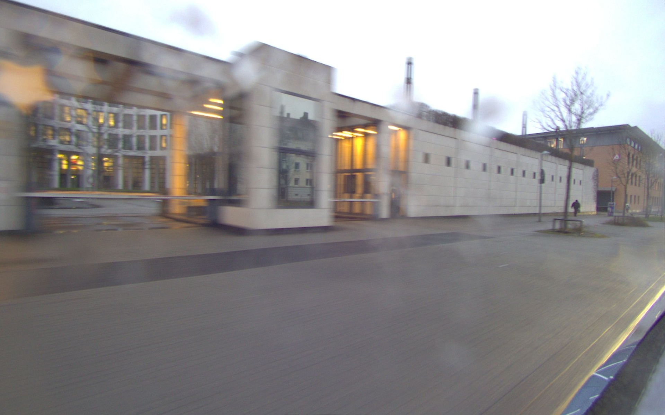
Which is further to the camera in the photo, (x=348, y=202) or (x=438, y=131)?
(x=438, y=131)

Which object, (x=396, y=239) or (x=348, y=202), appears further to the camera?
(x=348, y=202)

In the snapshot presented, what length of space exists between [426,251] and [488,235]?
17.2 ft

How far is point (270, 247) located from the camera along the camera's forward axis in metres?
8.15

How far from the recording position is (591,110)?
14.7 metres

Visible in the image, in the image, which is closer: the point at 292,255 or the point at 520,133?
the point at 292,255

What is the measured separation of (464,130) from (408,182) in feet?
21.3

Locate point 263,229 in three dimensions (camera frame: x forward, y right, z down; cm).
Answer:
(1043, -197, 77)

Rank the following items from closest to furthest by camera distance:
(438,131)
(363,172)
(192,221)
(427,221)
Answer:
(192,221) → (427,221) → (363,172) → (438,131)

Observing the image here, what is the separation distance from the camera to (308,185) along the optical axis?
11.6 meters

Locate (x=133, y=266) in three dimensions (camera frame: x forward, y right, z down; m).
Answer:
(5.98, -3.38, 1.05)

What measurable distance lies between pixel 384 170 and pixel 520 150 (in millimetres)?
16839

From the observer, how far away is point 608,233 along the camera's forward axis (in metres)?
16.0

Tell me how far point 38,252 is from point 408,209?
16111 millimetres

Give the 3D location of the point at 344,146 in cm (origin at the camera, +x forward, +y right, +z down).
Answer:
(2001, 94, -319)

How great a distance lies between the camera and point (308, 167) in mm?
11600

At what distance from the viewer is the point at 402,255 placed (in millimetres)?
7902

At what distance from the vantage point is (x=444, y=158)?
21.1 meters

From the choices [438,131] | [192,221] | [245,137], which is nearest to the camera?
[245,137]

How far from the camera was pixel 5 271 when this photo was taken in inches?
207

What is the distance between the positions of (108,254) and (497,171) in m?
25.6

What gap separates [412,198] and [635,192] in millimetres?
64621

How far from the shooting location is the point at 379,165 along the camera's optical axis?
57.7ft
